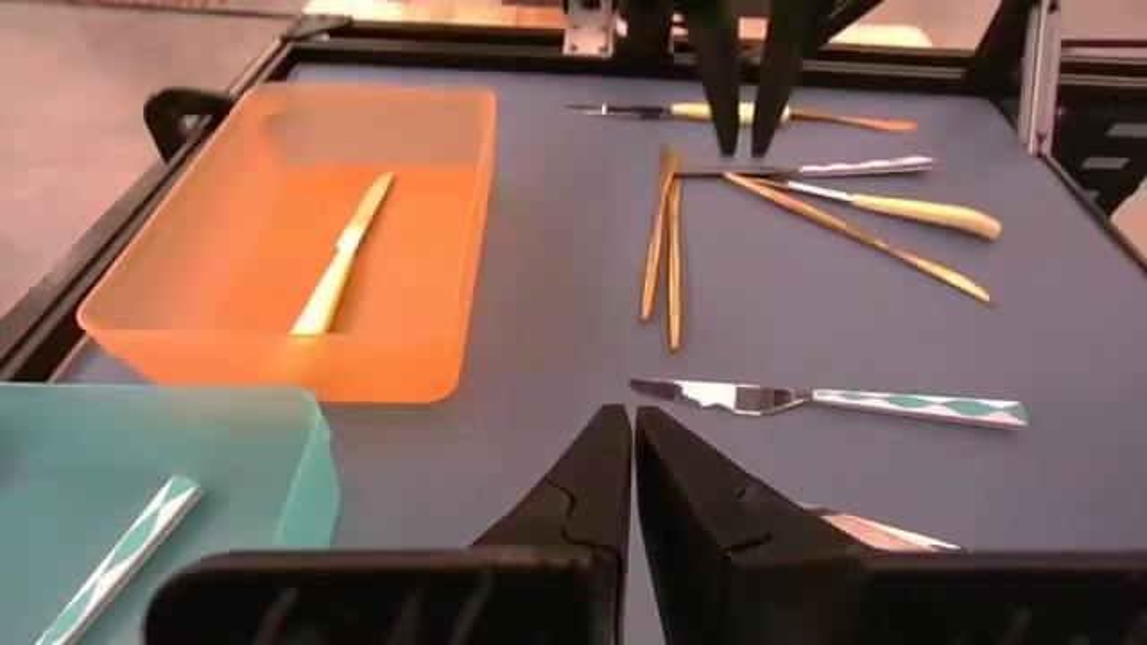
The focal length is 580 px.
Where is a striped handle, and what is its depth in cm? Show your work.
Location: (993, 412)
Edge pixels: (815, 402), (1026, 415)
Apparent size = √((1026 - 815)² + (415 - 402)²) = 211 px
Real size ≈ 11.9 cm
Depth = focal length · real size / apparent size = 580 · 11.9 / 211 = 32.7 cm
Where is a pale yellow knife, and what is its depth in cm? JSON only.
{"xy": [316, 316], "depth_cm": 35.7}
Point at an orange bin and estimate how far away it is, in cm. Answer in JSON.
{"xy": [189, 312], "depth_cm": 35.2}
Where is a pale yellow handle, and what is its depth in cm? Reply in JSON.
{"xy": [950, 215], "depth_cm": 44.7}
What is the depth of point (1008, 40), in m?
0.56
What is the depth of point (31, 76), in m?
2.26
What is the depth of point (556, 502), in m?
0.07
